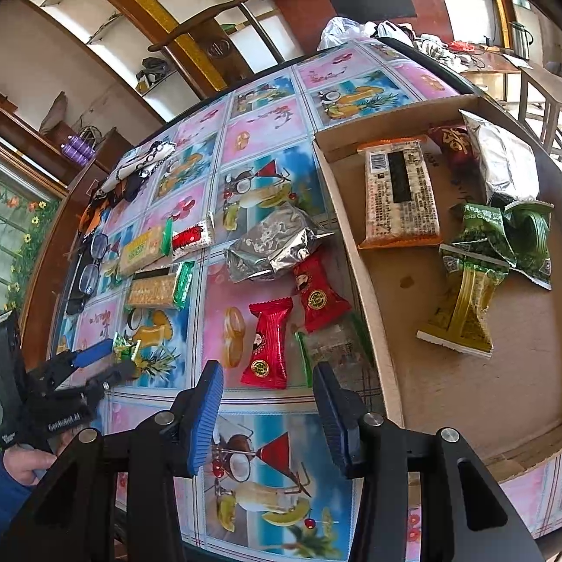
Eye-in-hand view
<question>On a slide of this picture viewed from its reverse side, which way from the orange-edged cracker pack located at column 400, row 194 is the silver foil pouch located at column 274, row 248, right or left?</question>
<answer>right</answer>
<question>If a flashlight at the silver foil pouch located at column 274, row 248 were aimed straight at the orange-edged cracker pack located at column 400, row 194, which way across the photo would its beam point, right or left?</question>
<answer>right</answer>
